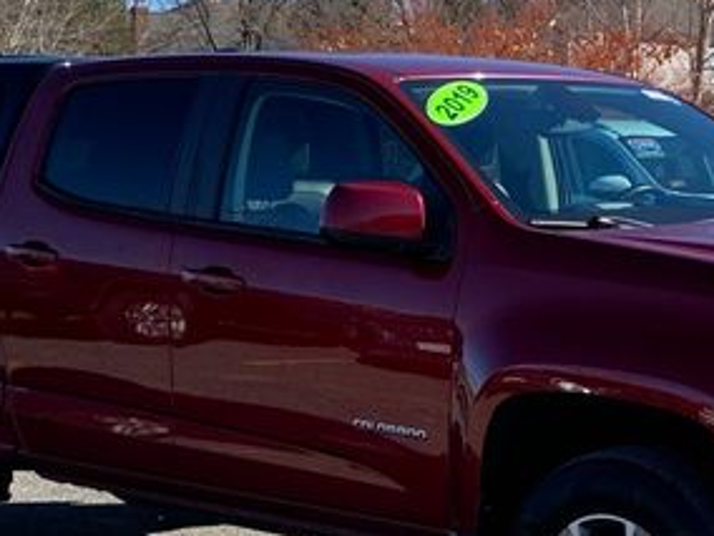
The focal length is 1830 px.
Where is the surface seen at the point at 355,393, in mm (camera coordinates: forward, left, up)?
(5342, 4, -368)

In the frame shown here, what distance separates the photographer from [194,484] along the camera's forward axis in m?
5.95

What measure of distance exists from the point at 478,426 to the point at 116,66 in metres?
2.25

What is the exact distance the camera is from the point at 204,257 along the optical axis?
19.1 ft

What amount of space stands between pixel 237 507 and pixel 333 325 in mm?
806

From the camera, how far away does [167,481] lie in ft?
19.9

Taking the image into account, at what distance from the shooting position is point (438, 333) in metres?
5.13

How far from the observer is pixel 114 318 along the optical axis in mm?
6101

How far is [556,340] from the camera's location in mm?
4842

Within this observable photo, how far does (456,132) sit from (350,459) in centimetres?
103

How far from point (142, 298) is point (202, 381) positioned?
387mm

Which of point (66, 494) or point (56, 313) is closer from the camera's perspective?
point (56, 313)

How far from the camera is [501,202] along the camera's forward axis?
522 cm

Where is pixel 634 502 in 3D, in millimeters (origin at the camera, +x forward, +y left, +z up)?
(4691, -720, -607)

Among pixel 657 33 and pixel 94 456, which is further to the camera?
pixel 657 33

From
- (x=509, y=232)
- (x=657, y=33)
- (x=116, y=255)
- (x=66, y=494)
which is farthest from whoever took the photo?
(x=657, y=33)

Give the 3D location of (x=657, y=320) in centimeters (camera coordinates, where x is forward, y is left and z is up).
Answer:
(466, -77, -14)

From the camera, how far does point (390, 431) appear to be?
5.27 metres

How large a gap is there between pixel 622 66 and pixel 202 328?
1836cm

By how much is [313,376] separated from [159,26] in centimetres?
3547

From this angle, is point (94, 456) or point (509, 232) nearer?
point (509, 232)

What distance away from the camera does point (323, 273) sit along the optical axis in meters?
5.46

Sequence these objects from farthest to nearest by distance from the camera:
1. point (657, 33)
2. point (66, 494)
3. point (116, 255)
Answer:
1. point (657, 33)
2. point (66, 494)
3. point (116, 255)
